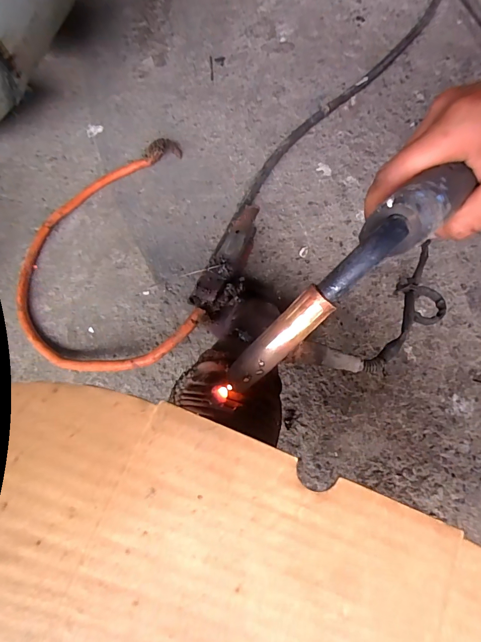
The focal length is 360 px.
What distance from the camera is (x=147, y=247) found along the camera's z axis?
0.445 m

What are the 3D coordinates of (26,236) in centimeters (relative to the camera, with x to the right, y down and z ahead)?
(-27.8, -10.9, 46.1)

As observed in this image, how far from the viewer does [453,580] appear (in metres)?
0.151

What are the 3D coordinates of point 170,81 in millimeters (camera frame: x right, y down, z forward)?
(-114, -391, 582)

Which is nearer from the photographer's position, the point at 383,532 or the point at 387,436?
the point at 383,532

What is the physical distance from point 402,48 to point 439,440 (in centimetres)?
61.3

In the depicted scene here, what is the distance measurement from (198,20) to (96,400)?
786mm

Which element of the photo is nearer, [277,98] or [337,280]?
[337,280]

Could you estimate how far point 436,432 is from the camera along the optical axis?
1.122 feet

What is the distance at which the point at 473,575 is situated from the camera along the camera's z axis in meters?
0.153

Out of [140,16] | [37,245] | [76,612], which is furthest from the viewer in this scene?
[140,16]

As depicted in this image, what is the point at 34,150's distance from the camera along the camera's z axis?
52.9 cm

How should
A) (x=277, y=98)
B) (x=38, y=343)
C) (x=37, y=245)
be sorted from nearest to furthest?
1. (x=38, y=343)
2. (x=37, y=245)
3. (x=277, y=98)

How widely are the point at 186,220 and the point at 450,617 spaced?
17.03 inches

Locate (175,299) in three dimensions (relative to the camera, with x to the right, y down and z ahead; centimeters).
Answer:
(-7.6, -2.5, 41.4)

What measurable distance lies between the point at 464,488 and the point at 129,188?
1.691 ft

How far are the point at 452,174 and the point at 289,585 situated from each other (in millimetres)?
222

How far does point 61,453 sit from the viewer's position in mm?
129

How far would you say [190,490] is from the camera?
137 mm

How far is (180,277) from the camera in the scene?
0.426 meters

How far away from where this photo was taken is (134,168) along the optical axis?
49.5 centimetres

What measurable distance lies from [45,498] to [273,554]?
8.8 centimetres

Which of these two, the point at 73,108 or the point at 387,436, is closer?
the point at 387,436
